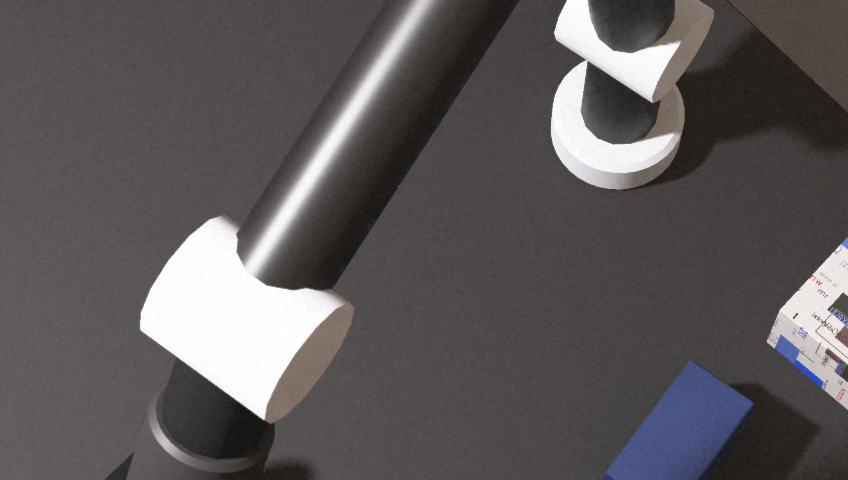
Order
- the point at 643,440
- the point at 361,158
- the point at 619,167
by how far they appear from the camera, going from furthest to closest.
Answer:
the point at 619,167, the point at 643,440, the point at 361,158

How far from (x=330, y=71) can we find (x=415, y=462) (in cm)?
27.6

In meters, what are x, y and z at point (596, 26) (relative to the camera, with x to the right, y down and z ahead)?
(0.099, -0.123, 1.269)

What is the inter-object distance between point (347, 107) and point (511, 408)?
0.470m

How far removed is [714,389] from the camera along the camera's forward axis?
132.9 centimetres

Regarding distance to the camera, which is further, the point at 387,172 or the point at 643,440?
the point at 643,440

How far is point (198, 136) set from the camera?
4.779 feet

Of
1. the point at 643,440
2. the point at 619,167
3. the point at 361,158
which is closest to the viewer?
the point at 361,158

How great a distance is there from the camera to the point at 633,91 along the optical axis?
134.1 centimetres

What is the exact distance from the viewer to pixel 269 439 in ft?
3.394

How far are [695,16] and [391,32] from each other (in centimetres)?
37.4

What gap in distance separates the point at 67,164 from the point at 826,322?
0.501 meters

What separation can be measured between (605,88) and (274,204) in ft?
1.409

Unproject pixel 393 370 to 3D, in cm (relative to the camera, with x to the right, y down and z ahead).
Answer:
(-1.9, 8.3, 139.6)

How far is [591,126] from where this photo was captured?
4.625 feet

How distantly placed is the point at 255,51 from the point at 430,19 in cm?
54.7

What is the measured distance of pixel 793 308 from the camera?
1.344 m

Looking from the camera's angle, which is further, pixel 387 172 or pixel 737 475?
pixel 737 475

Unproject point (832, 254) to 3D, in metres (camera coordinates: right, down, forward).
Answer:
(0.251, 0.009, 1.358)

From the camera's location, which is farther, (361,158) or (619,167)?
(619,167)

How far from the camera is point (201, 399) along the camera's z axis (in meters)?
0.992

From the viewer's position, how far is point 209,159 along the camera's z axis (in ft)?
4.758

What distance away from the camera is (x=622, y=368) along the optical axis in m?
1.395
